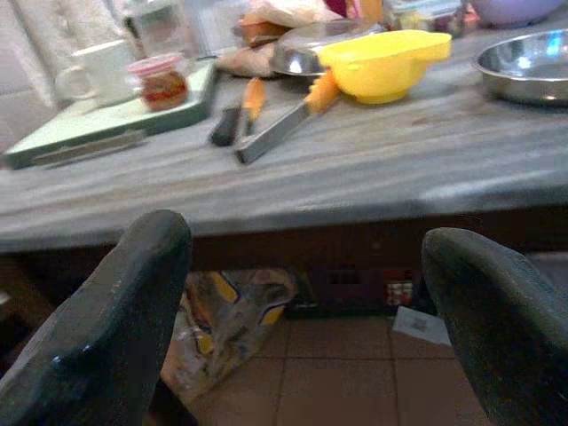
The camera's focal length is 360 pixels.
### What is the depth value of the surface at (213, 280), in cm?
85.6 cm

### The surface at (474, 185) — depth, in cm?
23.4 cm

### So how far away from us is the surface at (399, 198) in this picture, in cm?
23.9 cm

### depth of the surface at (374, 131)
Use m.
0.332 m

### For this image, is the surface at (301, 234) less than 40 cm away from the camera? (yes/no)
yes

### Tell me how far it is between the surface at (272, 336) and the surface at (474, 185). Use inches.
35.8 in

